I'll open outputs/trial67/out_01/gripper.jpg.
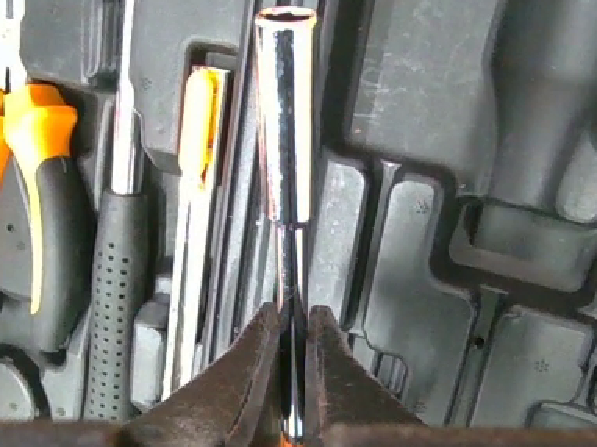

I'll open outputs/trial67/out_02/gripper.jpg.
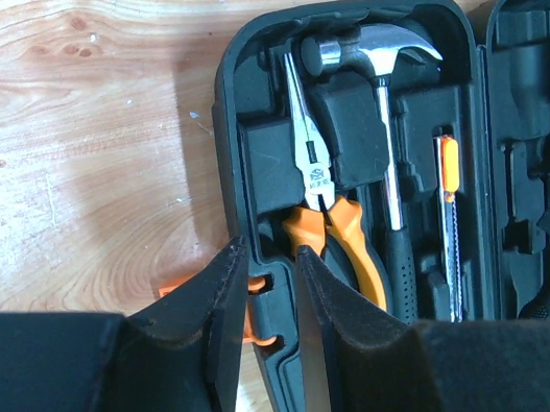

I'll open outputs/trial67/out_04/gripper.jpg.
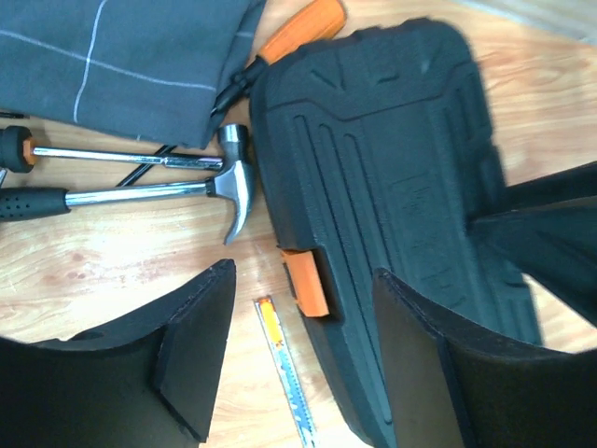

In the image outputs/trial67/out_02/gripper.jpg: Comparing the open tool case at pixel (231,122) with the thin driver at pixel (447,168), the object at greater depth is the thin driver.
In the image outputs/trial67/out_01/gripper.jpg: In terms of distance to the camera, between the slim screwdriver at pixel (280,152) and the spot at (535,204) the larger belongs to the spot at (535,204).
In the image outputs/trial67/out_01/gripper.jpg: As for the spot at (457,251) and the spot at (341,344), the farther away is the spot at (457,251).
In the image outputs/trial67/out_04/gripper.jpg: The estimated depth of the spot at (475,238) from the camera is 21 centimetres.
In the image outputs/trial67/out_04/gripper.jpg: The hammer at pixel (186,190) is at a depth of 22 centimetres.
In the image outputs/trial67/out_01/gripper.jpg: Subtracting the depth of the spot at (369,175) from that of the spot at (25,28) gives 3 centimetres.
